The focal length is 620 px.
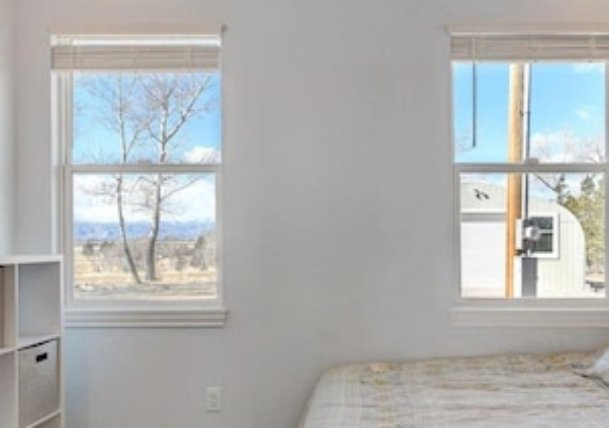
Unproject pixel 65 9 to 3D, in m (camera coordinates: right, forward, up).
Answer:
(-1.18, 3.41, 1.02)

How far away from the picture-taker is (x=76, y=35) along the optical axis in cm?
340

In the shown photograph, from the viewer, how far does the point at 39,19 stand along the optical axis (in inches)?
135

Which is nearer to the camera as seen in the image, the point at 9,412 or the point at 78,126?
the point at 9,412

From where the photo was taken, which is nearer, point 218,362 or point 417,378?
point 417,378

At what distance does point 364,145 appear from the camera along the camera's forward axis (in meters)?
3.18

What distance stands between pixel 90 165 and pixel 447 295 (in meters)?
1.96

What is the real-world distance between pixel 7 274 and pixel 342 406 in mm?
1491

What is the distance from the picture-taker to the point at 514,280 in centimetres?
314

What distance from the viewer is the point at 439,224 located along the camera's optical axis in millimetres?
3116

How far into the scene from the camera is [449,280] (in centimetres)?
310

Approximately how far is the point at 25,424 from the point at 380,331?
164cm

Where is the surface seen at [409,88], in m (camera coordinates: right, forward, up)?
(0.54, 3.17, 0.63)

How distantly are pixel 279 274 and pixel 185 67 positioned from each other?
45.3 inches

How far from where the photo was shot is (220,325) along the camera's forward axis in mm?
3206

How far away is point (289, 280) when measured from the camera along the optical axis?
10.5 ft

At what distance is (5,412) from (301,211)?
156cm

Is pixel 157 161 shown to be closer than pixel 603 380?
No

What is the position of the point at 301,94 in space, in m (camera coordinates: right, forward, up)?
(0.00, 3.23, 0.60)

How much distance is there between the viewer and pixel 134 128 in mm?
3418

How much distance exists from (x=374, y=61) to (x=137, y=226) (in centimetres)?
149
